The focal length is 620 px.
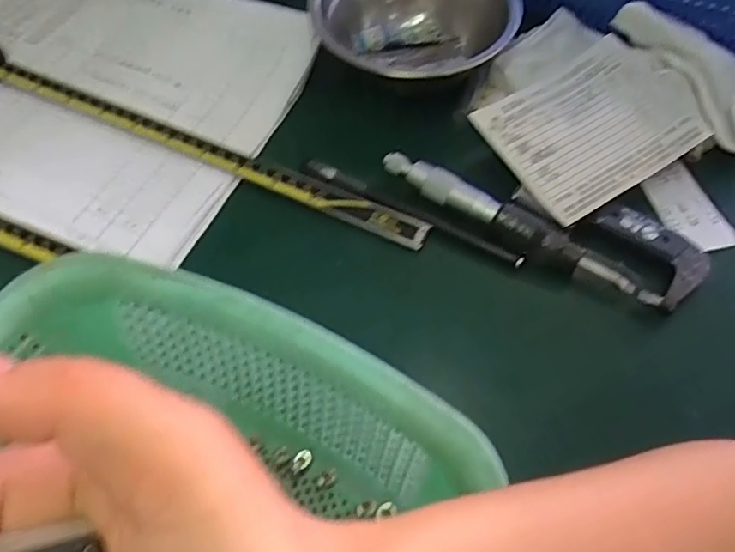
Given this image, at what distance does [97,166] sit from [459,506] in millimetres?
312

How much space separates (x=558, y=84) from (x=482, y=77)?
0.052 m

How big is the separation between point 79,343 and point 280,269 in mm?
121

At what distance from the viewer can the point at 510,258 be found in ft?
1.120

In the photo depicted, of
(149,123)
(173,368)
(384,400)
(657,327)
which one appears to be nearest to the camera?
(384,400)

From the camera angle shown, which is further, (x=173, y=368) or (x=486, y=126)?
(x=486, y=126)

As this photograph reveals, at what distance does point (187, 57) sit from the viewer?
1.382 feet

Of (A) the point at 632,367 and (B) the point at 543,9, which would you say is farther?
(B) the point at 543,9

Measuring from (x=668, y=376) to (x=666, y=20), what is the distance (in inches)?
8.39

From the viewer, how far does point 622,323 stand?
0.349m

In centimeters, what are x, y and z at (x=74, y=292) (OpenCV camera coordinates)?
(-12.0, 0.7, 25.5)

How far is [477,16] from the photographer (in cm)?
39.8

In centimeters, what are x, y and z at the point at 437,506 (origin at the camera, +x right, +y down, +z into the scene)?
(1.8, 6.0, 16.0)

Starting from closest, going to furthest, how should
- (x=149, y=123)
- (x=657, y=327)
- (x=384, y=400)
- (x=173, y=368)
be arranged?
1. (x=384, y=400)
2. (x=173, y=368)
3. (x=657, y=327)
4. (x=149, y=123)

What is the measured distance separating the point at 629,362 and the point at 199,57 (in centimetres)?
34.0

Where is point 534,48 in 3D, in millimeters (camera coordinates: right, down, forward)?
(109, -148, 401)

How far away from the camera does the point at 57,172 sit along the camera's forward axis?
0.376 meters

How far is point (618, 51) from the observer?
375 millimetres

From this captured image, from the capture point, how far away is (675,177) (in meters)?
0.373

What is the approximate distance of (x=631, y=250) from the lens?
0.341 metres

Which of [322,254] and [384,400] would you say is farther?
[322,254]

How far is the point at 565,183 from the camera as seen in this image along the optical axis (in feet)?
1.132

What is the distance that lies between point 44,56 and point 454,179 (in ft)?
0.960
